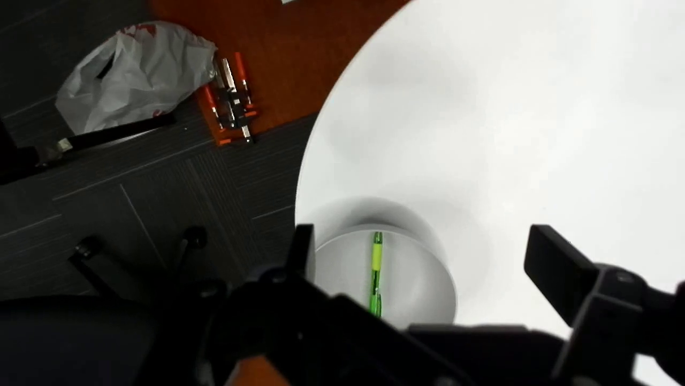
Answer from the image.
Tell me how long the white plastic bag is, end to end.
37.7cm
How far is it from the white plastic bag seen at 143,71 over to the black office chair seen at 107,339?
59.2cm
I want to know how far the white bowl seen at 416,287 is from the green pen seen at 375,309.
5.6cm
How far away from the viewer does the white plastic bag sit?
87.4cm
